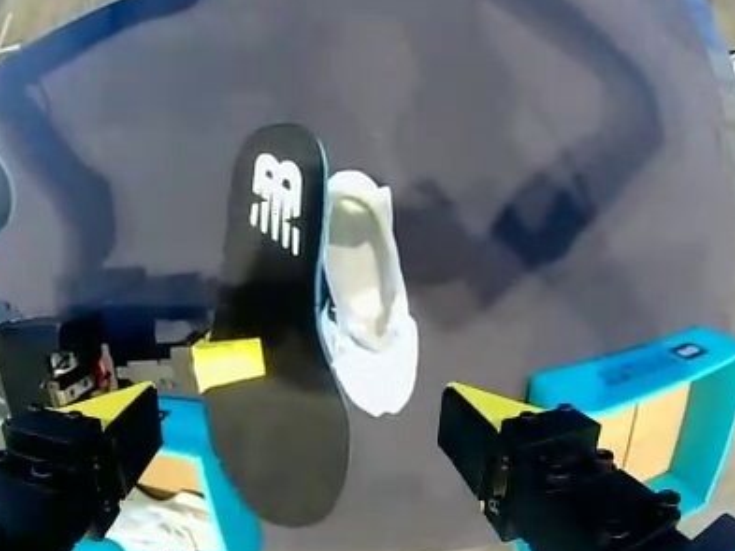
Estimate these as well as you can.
Comparing the spot at (526, 467) with the spot at (273, 460), the object at greater depth is the spot at (273, 460).
In camera coordinates, the spot at (483, 275) has a depth of 493 mm.
Going straight from the spot at (86, 161) to the spot at (184, 120) covers 178 mm.
In this image, the depth of the spot at (86, 161) is roughly 465 mm.
The estimated depth of the spot at (496, 176) from the camera is 477 mm.
Relative to the camera, the spot at (528, 253) sits at a depth of 490 mm.
The distance separating the spot at (496, 176) and the spot at (483, 275) is roughly 126 mm.
